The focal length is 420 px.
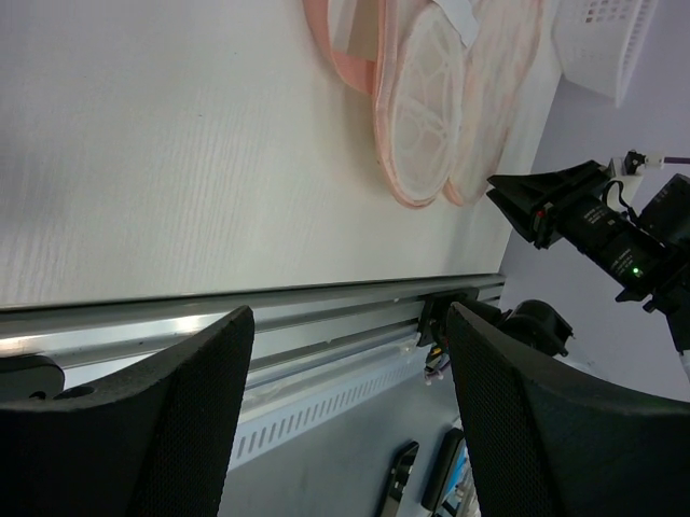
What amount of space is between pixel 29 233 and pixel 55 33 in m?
0.074

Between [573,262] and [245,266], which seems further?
[573,262]

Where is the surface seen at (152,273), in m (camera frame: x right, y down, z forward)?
(-0.099, 0.006, 0.210)

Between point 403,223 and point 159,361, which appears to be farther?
point 403,223

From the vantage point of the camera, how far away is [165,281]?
21.7 centimetres

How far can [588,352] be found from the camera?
2.550 feet

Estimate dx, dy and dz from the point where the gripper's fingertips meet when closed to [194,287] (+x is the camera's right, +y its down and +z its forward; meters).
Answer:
(-0.085, -0.004, 0.084)

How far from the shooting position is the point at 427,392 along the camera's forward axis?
649 millimetres

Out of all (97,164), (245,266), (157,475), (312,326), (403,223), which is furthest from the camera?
(403,223)

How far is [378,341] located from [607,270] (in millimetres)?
257

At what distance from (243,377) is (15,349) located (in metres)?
0.107

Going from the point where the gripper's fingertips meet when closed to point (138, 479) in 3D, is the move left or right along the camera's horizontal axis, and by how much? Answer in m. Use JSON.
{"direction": "left", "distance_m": 0.034}

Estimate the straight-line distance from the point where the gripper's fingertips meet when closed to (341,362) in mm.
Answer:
258

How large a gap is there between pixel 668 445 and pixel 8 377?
20.4 cm

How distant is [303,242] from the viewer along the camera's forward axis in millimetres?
300

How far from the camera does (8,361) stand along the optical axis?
165 millimetres

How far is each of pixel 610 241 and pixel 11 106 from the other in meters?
0.492

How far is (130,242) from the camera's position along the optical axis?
0.641 ft

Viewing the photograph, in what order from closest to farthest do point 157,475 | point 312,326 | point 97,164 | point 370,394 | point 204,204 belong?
point 157,475, point 97,164, point 204,204, point 312,326, point 370,394

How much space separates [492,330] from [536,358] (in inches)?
0.83

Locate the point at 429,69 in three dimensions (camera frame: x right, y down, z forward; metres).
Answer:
(0.066, -0.160, 0.351)

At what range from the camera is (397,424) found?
581 millimetres

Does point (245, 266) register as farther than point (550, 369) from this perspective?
Yes

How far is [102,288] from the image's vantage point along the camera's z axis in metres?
0.192

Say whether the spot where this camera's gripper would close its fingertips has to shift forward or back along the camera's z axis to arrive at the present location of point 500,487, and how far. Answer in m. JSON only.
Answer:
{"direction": "back", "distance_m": 0.055}

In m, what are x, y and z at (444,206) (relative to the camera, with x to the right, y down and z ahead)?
(0.108, -0.063, 0.488)

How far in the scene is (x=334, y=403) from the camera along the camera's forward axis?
0.409 m
